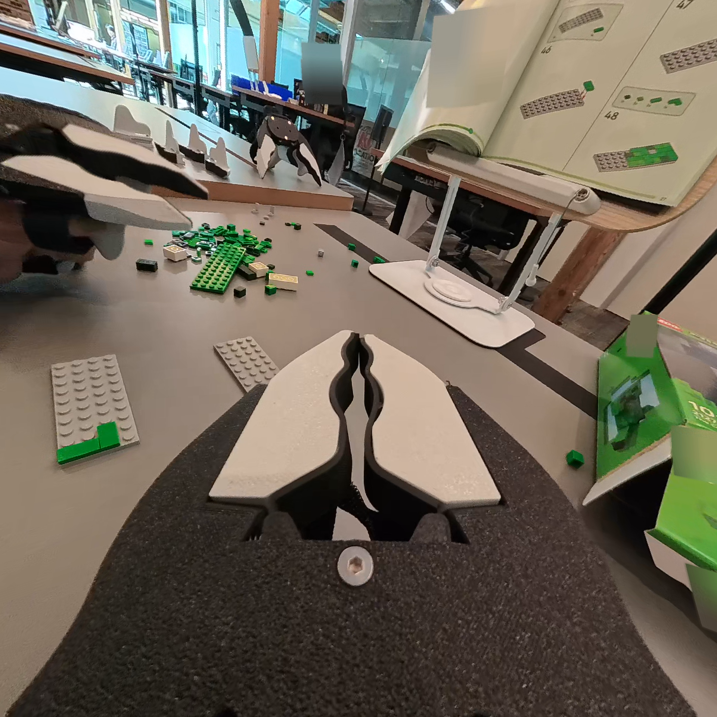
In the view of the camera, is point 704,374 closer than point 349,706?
No

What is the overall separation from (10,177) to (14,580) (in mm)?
199

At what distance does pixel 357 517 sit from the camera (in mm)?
166

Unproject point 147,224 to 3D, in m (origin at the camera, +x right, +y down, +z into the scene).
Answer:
(-0.141, -0.089, 0.200)

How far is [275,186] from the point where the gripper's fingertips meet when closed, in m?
0.60

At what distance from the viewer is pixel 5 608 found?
0.11 m

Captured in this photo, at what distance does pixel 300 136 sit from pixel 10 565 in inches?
31.92

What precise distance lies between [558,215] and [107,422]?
436mm

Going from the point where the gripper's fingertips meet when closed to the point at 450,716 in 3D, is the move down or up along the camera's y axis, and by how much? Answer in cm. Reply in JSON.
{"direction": "down", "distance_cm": 5.3}

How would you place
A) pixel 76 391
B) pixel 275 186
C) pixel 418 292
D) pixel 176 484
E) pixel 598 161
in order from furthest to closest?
pixel 275 186 > pixel 418 292 > pixel 598 161 > pixel 76 391 > pixel 176 484

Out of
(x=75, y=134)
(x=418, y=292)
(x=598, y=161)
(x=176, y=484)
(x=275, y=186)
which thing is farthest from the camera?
(x=275, y=186)

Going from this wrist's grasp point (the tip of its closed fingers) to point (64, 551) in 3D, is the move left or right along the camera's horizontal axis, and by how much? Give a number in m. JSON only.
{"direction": "left", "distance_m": 0.122}

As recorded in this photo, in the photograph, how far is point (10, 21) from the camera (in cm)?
277.0

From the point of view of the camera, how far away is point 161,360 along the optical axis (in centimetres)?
21.8

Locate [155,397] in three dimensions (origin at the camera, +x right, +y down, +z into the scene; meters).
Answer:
(-0.130, 0.025, 0.193)

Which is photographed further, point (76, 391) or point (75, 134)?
point (75, 134)

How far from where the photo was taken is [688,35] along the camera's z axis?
24.9 centimetres

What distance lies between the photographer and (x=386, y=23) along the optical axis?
13.620 ft

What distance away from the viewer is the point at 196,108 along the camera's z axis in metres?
3.99

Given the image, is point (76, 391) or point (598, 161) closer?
point (76, 391)

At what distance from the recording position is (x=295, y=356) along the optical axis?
259 mm

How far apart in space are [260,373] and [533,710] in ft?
0.72

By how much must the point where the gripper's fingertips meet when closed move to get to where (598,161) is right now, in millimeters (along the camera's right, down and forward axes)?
(226, -176, 140)

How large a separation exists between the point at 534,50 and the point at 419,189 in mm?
1778

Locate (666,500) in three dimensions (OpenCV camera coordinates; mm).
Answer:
(163, 75, 160)

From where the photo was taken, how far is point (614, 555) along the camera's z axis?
0.610 feet

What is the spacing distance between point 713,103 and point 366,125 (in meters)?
5.76
